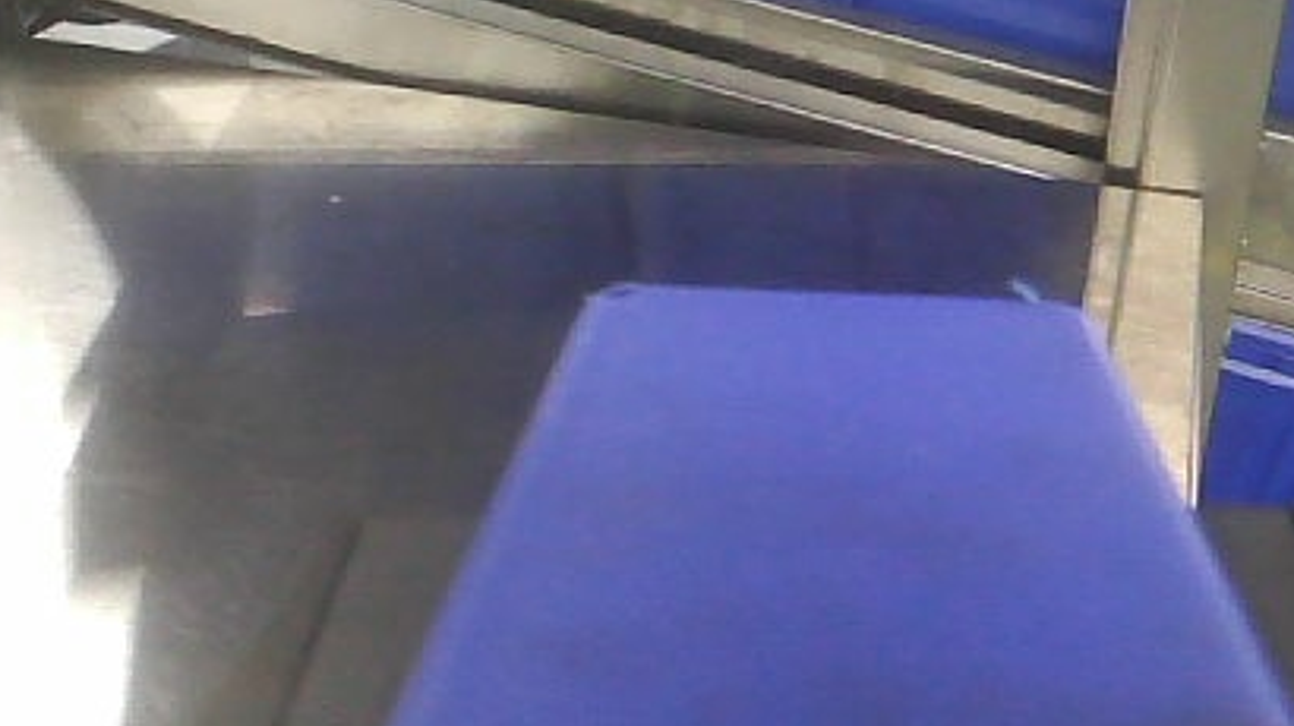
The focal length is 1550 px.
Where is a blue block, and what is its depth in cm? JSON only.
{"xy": [844, 673], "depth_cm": 7.5}
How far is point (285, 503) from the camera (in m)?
0.46
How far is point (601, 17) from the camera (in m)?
0.74
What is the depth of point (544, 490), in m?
0.09
